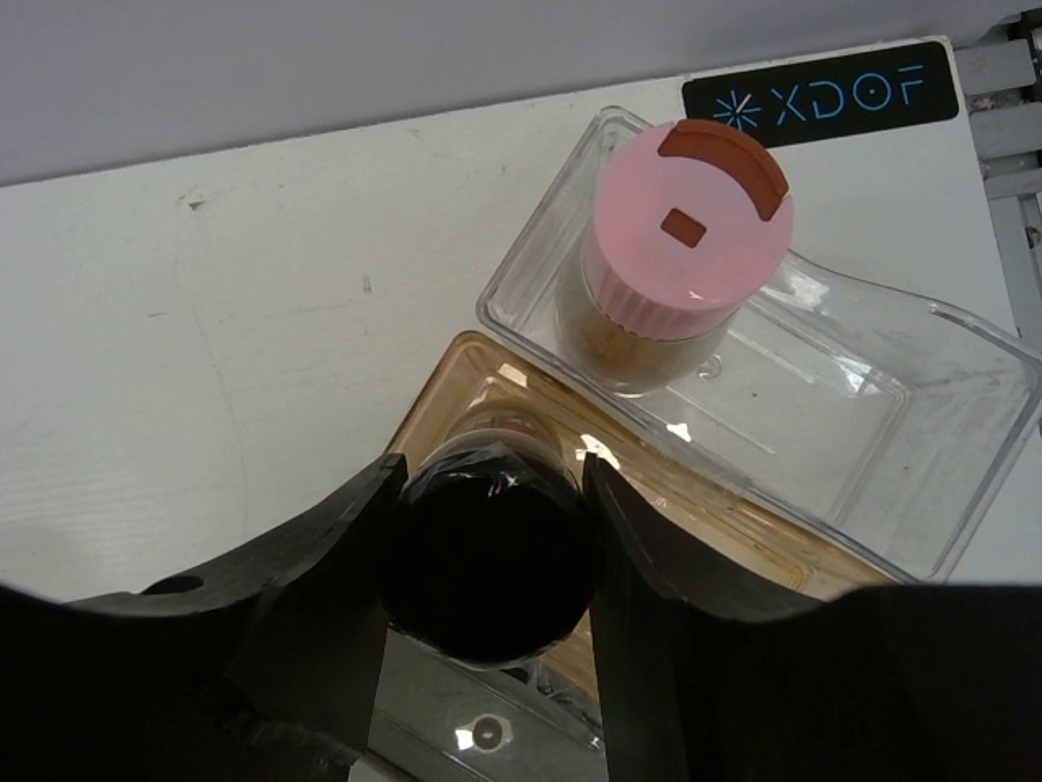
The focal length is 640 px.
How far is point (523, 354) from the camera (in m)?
0.19
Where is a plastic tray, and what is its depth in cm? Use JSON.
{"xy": [912, 424], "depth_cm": 24.1}
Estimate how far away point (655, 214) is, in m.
0.15
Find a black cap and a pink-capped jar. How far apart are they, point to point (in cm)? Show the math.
Black cap: pixel (485, 571), depth ≈ 11.9 cm
Pink-capped jar: pixel (684, 245), depth ≈ 14.7 cm
Offset across the image ≈ 8.1 cm
Depth offset = 14.7 − 11.9 = 2.8 cm
Straight-line distance = √(offset across the image² + depth offset²) = √(8.1² + 2.8²) = 8.6 cm
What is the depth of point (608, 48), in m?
0.25
